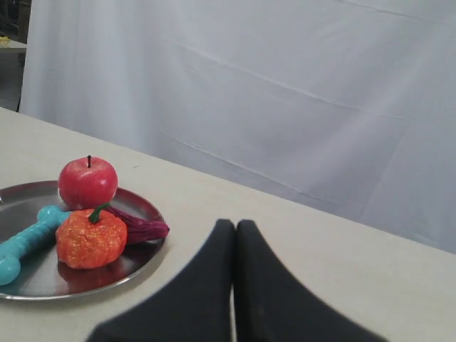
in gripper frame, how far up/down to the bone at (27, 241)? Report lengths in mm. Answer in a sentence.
The TCP, moving up or down in the tool frame to center on the bone at (27, 241), needs to go 164 millimeters down.

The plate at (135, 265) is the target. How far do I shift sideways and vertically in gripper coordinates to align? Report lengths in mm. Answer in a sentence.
Aligning the claw with the plate at (135, 265) in the gripper's own frame takes 111 millimeters left and 203 millimeters down.

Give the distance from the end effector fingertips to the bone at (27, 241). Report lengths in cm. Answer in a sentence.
The bone at (27, 241) is located 38.0 centimeters from the end effector's fingertips.

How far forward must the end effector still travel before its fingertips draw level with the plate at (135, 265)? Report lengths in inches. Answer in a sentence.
The along-axis distance from the fingertips to the plate at (135, 265) works out to 10.2 inches.

